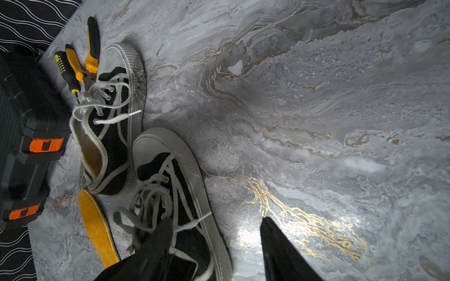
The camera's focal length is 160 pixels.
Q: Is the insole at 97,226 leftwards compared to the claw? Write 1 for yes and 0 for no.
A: 1
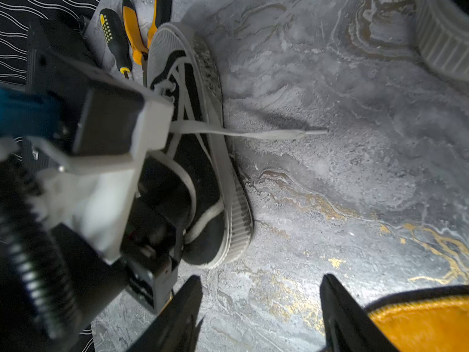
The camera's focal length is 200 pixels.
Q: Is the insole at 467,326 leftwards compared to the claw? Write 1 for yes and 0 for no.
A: 0
